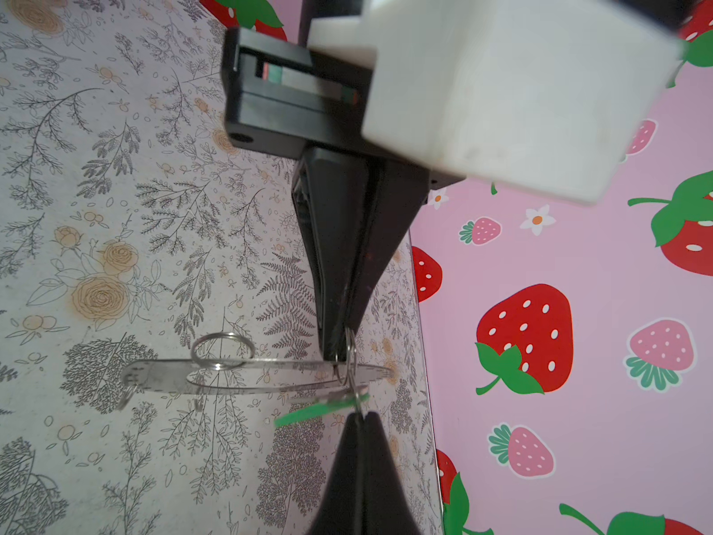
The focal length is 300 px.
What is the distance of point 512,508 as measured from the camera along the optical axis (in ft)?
1.522

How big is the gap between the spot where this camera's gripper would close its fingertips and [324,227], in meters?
0.063

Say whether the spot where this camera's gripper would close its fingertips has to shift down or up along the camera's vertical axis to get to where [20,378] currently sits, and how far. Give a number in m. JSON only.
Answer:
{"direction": "down", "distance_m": 0.026}

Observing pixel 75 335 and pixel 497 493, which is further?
pixel 497 493

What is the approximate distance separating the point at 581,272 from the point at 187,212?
2.021 feet

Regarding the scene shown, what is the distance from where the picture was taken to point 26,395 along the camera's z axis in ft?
0.722

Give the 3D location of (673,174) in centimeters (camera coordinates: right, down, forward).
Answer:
(51.5, -14.2, 46.9)

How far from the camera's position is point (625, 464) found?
397mm

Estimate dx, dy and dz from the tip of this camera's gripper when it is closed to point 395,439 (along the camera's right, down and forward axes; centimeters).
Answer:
(6.2, 20.6, 38.4)

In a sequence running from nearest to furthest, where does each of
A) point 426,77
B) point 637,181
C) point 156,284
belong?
1. point 426,77
2. point 156,284
3. point 637,181

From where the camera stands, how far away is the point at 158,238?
1.060 ft

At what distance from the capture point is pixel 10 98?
27.2 cm

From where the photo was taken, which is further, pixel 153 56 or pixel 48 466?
pixel 153 56

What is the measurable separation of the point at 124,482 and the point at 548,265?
647 millimetres

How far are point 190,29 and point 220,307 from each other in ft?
1.396

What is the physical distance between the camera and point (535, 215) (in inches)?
23.85

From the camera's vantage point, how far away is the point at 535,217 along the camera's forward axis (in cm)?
60.4

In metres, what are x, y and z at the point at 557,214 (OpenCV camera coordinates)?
(0.395, -0.098, 0.576)

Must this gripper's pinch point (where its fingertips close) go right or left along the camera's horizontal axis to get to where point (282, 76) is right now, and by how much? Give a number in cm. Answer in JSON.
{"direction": "left", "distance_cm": 2.4}

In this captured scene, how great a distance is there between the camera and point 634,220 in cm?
48.5

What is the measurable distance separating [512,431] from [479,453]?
69 mm

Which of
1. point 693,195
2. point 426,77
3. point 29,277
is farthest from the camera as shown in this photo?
point 693,195

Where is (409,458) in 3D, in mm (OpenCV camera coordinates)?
(86, 286, 485)

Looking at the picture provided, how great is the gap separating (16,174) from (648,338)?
2.458 feet

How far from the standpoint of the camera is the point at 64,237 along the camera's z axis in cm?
26.7

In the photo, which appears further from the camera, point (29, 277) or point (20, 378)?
point (29, 277)

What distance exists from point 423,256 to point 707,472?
0.549 meters
